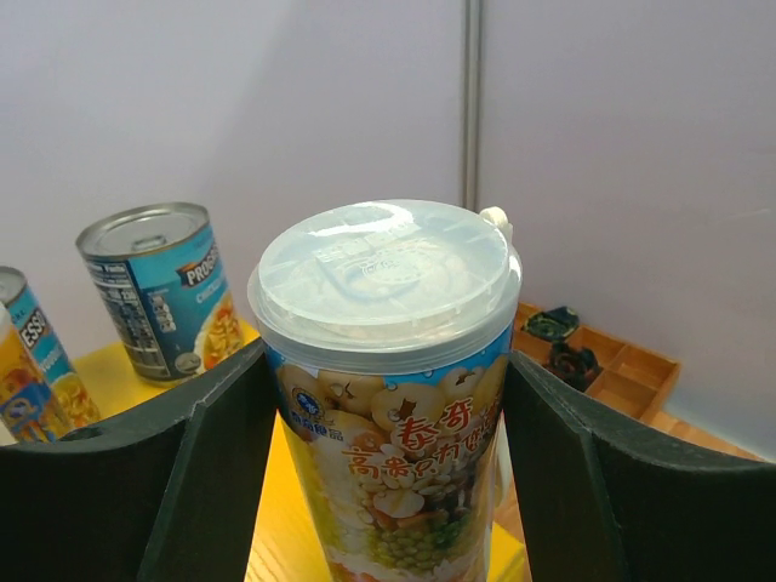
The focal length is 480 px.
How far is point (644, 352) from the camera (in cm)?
80.5
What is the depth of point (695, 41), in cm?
58.5
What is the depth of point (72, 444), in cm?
6.2
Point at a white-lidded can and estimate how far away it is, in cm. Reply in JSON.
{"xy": [383, 302], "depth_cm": 9.8}
